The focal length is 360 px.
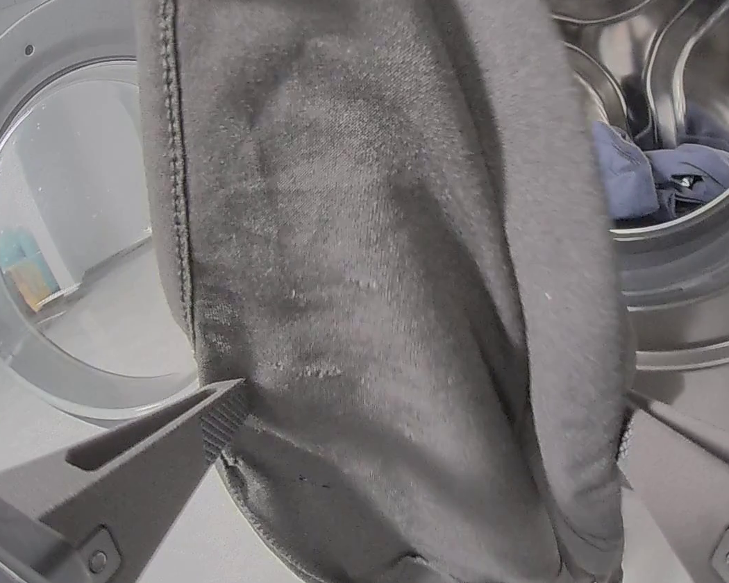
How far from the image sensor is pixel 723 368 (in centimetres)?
18.7

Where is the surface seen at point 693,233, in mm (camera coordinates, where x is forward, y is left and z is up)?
(202, -244, 30)

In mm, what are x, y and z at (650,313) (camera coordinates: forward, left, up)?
(220, -207, -27)

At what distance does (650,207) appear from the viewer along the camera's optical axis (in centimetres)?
24.0

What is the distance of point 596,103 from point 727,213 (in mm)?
284

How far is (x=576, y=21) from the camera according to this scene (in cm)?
31.5

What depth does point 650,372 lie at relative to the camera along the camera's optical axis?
235 millimetres

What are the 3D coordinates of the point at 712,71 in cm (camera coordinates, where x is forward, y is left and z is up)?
(25.0, -41.0, 23.5)

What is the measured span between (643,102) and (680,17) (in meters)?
0.116

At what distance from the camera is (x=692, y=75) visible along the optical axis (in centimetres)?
26.7

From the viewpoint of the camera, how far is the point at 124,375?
0.308m

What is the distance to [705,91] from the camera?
0.271 m

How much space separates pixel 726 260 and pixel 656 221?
10.5cm

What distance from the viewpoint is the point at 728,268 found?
156 mm

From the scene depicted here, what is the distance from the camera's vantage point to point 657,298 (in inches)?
8.04
